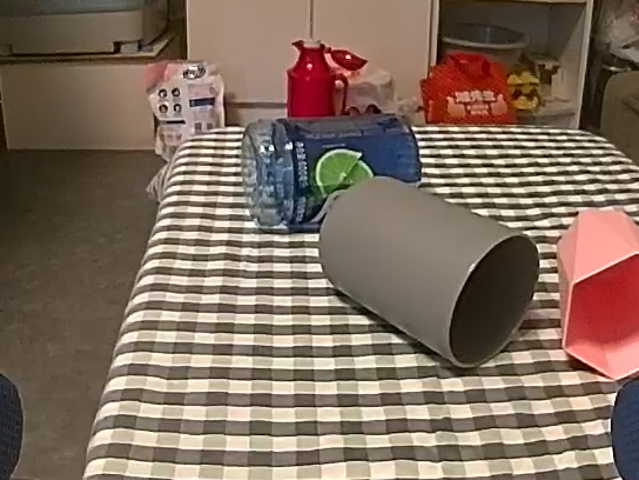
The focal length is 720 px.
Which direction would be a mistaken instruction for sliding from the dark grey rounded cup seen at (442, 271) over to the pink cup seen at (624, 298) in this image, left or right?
Left
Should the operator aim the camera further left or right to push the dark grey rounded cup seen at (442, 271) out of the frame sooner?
Left
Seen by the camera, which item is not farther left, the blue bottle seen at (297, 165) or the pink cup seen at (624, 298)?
The pink cup
